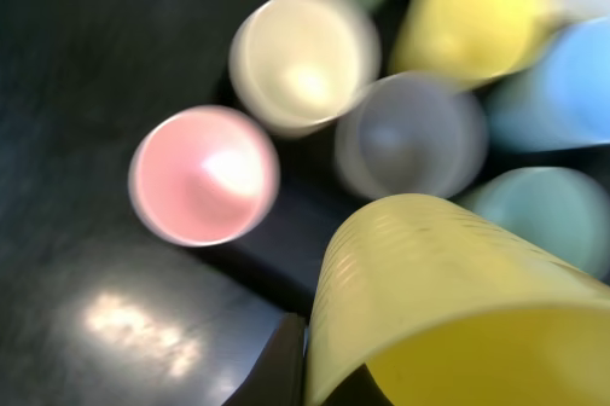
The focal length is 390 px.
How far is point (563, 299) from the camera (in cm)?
6.9
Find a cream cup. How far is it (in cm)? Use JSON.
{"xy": [305, 61], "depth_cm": 22.8}
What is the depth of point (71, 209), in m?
0.28
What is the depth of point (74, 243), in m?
0.28
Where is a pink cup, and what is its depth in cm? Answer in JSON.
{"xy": [205, 175], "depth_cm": 22.5}
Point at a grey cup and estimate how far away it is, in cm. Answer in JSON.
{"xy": [407, 133], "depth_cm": 23.5}
